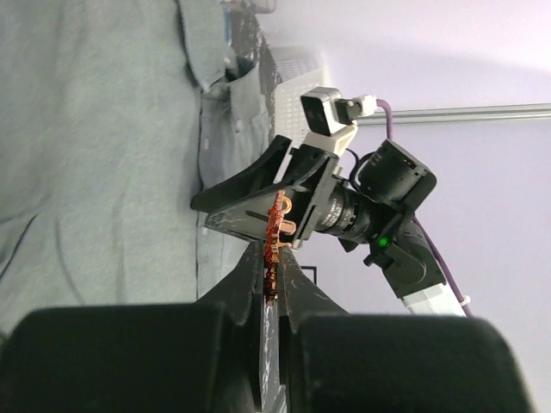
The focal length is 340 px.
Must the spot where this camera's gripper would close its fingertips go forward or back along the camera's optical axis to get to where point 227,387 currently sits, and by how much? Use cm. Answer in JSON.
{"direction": "back", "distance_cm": 10.9}

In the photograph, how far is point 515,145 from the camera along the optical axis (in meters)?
0.873

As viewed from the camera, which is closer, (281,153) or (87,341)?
(87,341)

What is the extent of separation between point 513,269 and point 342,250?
0.432 m

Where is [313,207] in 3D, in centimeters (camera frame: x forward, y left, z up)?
(31.1, -3.4, 0.2)

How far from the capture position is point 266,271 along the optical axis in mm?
114

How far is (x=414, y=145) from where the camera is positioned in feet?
3.022

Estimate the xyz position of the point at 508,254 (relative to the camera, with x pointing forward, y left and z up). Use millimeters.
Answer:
(851, -593, -114)

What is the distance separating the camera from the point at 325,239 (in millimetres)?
943

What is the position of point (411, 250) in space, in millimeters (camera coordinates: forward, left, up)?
(363, -146, -45)

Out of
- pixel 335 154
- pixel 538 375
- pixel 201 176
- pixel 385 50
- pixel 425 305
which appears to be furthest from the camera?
pixel 538 375

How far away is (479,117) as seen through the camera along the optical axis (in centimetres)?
88.3

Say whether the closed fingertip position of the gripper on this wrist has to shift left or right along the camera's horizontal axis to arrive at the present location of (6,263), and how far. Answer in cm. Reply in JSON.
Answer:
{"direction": "left", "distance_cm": 11.4}

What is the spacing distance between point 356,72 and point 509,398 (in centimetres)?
76.8

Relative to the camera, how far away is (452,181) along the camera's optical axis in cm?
89.4

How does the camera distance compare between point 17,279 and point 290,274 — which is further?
point 17,279

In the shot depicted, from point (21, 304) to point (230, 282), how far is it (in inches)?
4.59

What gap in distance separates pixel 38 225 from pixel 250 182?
0.209m

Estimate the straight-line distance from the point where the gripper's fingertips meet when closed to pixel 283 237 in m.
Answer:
0.154

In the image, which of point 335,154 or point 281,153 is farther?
point 281,153

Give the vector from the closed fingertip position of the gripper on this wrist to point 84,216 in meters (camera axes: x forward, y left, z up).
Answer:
(0.036, 0.105, 0.016)

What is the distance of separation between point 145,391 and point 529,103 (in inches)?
42.50

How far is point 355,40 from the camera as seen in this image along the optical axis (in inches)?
23.55

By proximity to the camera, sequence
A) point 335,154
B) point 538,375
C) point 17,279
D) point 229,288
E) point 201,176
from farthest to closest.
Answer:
point 538,375 → point 201,176 → point 335,154 → point 17,279 → point 229,288

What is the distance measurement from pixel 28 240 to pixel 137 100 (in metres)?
0.114

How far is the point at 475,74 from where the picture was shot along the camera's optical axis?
69.5 centimetres

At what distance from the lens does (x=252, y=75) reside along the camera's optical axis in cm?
38.1
